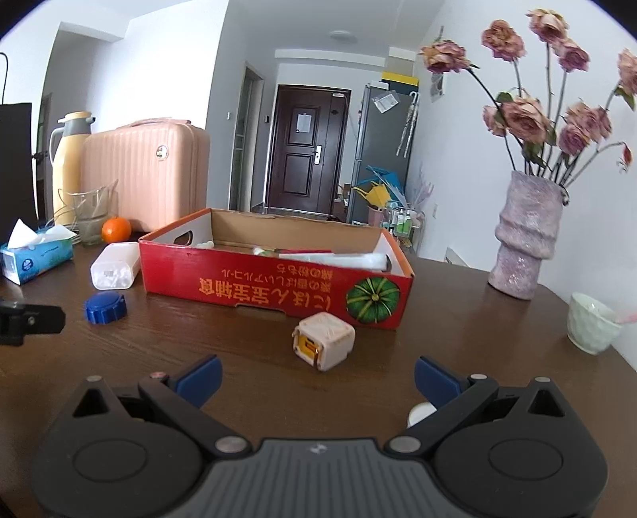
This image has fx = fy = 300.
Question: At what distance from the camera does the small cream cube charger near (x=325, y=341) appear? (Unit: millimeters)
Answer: 250 millimeters from the camera.

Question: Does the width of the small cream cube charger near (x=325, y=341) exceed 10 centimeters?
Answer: no

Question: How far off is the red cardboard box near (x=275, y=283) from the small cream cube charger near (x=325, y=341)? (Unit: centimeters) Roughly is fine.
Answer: About 10 centimeters.

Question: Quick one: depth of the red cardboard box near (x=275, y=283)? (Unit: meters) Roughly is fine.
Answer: Looks like 0.32 meters.

